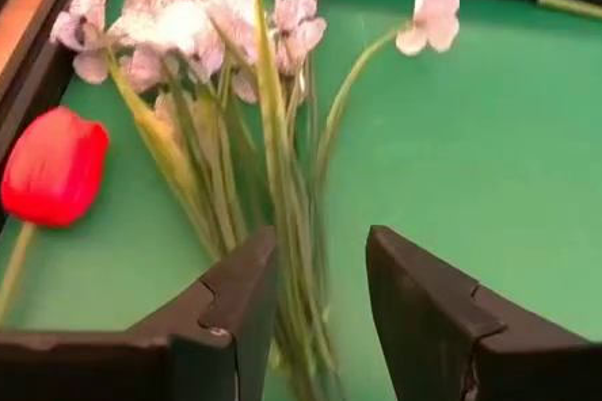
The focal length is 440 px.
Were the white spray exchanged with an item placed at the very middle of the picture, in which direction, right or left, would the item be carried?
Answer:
Left.
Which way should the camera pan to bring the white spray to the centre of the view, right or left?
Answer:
Left.
